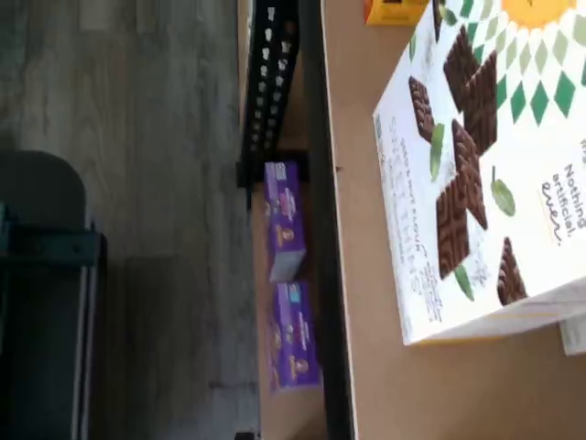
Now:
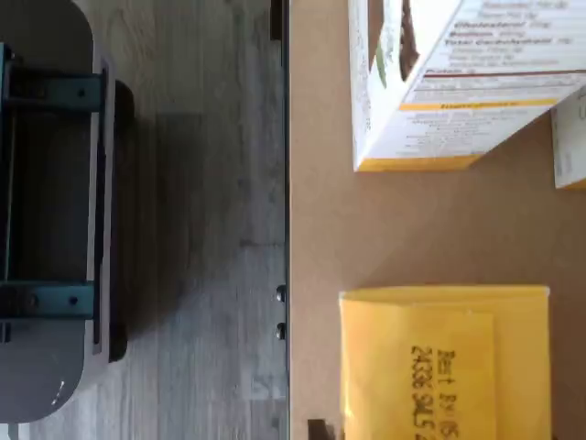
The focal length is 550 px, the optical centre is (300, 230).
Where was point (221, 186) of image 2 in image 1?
[189, 327]
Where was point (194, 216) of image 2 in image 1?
[162, 359]
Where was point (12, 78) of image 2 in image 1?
[9, 237]
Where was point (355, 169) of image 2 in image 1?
[407, 342]
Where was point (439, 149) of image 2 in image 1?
[487, 332]
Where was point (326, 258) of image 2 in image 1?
[388, 426]
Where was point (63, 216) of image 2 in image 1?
[48, 372]
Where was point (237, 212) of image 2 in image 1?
[206, 353]
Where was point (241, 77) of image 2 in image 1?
[209, 222]
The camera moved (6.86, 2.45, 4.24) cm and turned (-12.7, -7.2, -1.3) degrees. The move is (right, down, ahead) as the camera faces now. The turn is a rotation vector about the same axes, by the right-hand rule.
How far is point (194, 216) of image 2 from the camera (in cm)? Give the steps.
In image 1: (162, 359)
Lens distortion: small
With the camera's turn undone = (162, 359) rotated by (12.7, 7.2, 1.3) degrees = (235, 231)
Parallax in x = 235 - 194 = 41 px
Pixels from centre = 235 - 300 = -65 px
Depth = (focal length · move right - pixels from centre · move ahead) / parallax = (550 · 6.86 - (-65) · 4.24) / 41 = (3773 - (-275.6)) / 41 = 4048.6 / 41 = 98.7 cm
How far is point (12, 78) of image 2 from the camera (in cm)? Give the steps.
In image 1: (9, 237)
Lens distortion: small
With the camera's turn undone = (9, 237) rotated by (12.7, 7.2, 1.3) degrees = (88, 111)
Parallax in x = 88 - 12 = 76 px
Pixels from centre = 88 - 300 = -212 px
Depth = (focal length · move right - pixels from centre · move ahead) / parallax = (550 · 6.86 - (-212) · 4.24) / 76 = (3773 - (-898.88)) / 76 = 4671.88 / 76 = 61.5 cm
